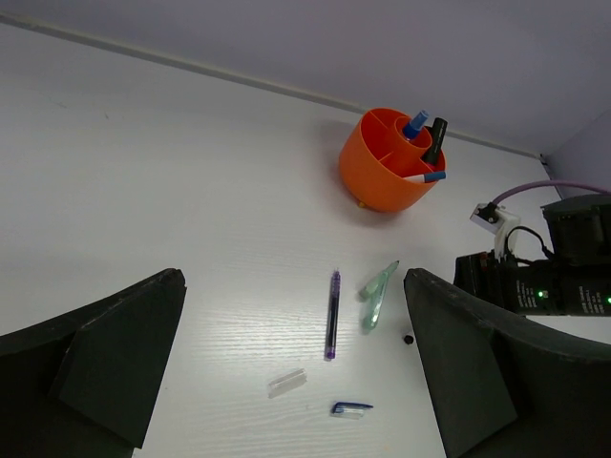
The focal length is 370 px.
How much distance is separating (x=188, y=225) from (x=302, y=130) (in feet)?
0.890

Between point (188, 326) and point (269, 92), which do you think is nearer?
point (188, 326)

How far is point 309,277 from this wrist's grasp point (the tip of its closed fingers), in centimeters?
33.0

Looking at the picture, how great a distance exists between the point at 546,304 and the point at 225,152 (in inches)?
17.25

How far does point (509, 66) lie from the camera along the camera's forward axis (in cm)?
70.3

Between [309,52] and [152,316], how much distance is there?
623mm

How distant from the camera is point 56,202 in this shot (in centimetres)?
40.3

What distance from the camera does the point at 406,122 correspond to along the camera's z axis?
53.8 cm

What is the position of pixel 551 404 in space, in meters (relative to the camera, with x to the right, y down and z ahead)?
(0.041, 0.028, 0.062)

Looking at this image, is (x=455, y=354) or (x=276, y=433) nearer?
(x=455, y=354)

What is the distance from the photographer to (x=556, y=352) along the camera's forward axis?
64 millimetres

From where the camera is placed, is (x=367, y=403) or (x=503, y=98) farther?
(x=503, y=98)

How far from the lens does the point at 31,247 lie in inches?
14.56

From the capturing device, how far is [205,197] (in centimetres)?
48.0

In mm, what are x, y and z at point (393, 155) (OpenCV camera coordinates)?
(121, -112, 527)

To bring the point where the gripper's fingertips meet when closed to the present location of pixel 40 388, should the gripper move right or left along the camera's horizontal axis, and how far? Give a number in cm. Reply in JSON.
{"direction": "left", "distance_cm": 4.6}

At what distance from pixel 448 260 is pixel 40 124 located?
1.935 feet

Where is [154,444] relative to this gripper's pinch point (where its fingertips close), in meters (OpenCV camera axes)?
(-0.130, 0.169, 0.176)

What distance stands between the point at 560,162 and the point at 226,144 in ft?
2.755

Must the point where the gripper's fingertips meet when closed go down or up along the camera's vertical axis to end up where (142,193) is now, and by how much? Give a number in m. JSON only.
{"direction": "up", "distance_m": 0.066}

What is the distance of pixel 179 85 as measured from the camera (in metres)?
0.568

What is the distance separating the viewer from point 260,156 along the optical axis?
0.553 metres

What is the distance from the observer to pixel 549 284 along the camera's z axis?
0.381 metres

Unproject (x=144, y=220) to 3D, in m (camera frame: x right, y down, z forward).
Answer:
(-0.190, -0.016, 0.432)

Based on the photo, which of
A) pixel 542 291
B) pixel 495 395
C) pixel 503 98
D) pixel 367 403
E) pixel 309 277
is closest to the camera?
pixel 495 395

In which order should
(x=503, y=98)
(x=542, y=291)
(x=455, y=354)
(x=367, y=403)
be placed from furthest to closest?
(x=503, y=98)
(x=367, y=403)
(x=542, y=291)
(x=455, y=354)

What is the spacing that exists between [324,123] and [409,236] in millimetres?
245
